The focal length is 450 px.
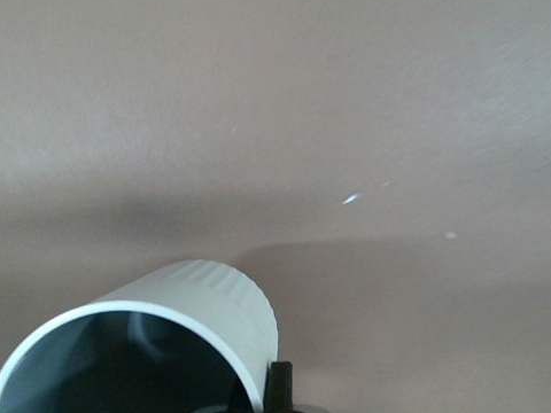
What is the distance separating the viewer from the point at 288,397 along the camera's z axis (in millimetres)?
132

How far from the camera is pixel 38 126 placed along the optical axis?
26.3cm

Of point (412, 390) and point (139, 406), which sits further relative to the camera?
point (412, 390)

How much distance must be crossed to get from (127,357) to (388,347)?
0.14 metres

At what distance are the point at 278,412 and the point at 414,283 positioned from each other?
14.2 cm

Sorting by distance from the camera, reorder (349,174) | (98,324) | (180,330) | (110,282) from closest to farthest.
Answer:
(98,324)
(180,330)
(349,174)
(110,282)

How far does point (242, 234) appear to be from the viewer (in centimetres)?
25.2

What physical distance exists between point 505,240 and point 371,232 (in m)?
0.07

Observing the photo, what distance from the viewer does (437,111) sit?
0.23 meters

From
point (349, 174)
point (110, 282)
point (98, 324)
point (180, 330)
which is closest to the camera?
point (98, 324)

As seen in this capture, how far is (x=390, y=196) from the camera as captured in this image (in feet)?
0.78

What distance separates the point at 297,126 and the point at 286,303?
0.325ft

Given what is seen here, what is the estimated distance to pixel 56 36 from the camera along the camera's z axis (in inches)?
10.10

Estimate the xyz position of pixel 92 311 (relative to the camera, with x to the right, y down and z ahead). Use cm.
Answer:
(-5.5, 3.1, 13.4)

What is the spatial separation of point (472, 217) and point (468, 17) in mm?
103

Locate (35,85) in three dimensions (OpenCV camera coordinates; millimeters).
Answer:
(-136, -69, 260)

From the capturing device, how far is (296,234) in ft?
0.82

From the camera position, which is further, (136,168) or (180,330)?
(136,168)

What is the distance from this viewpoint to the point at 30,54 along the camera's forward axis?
25.8 cm

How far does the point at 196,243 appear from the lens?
0.840 feet

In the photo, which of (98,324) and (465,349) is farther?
(465,349)

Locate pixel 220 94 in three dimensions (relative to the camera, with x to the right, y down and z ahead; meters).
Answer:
(-0.030, -0.061, 0.246)

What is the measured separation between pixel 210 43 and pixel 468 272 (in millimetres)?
187
